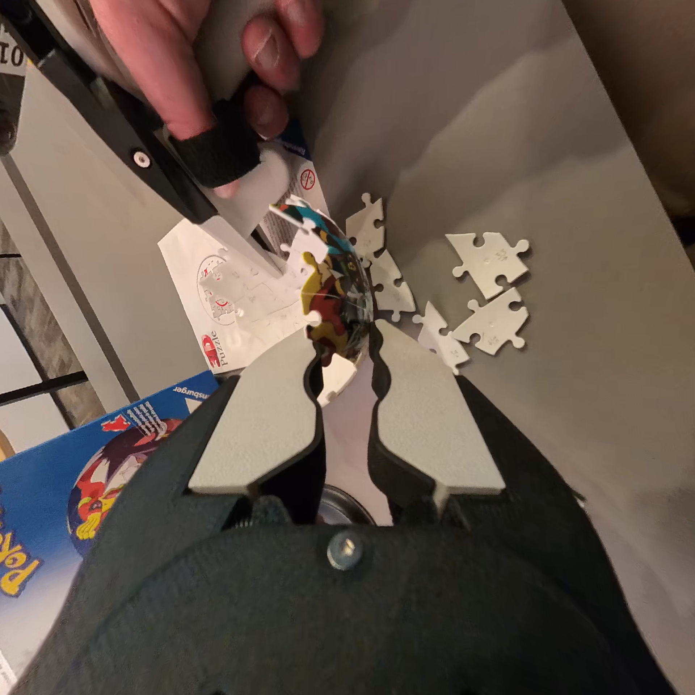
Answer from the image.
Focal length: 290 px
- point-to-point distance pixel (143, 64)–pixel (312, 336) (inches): 4.7
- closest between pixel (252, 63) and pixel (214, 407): pixel (214, 407)
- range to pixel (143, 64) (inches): 4.3
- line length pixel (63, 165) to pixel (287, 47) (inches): 16.1
